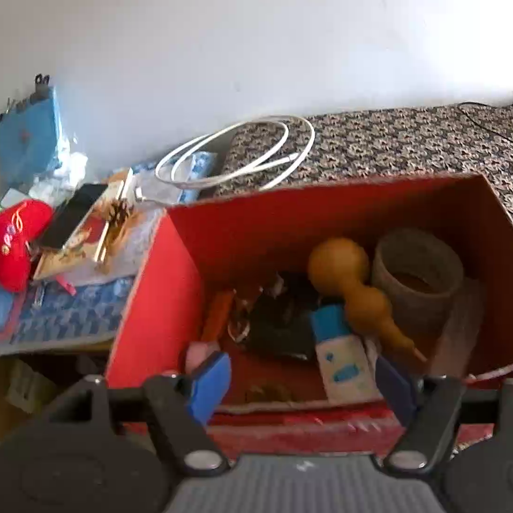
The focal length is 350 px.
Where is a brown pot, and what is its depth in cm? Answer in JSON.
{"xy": [418, 271], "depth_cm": 34.6}
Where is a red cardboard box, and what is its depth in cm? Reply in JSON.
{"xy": [165, 290], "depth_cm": 28.1}
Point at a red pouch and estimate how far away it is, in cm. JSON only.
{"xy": [13, 238], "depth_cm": 43.9}
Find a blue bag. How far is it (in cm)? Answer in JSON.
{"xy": [27, 135], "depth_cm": 53.4}
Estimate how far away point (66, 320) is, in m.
0.410
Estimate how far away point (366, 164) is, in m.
0.506
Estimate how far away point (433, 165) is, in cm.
48.6
